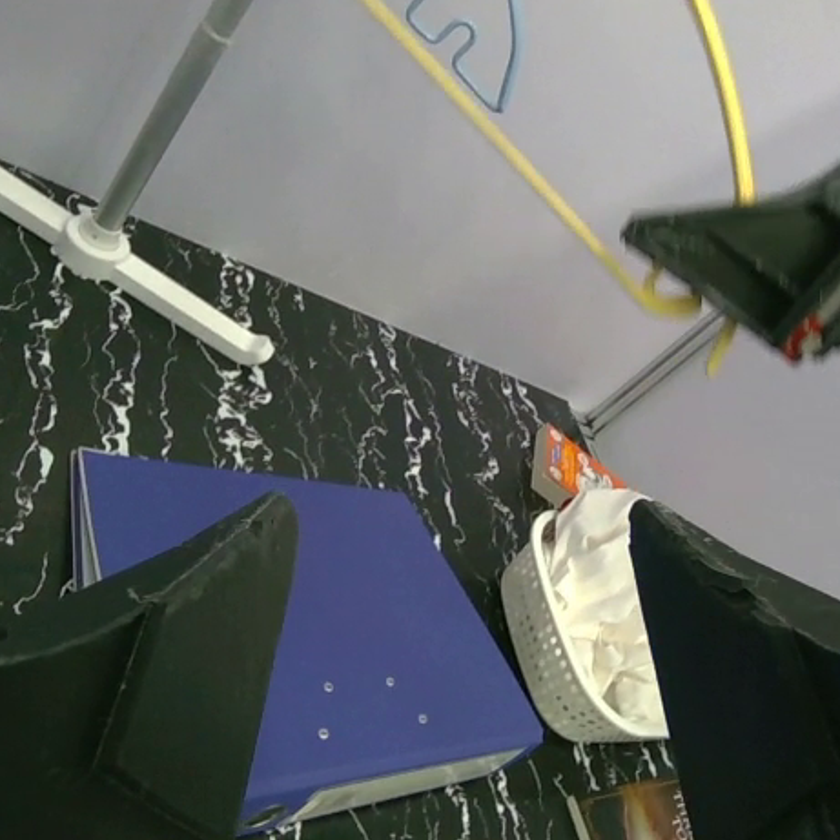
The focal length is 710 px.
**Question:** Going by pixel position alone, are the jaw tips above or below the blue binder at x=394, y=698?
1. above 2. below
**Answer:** 1

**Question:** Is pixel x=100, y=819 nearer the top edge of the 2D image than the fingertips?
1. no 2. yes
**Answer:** 1

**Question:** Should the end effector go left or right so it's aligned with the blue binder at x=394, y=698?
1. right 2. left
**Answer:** 2

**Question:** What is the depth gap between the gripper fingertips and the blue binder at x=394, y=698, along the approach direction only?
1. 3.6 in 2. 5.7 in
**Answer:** 1

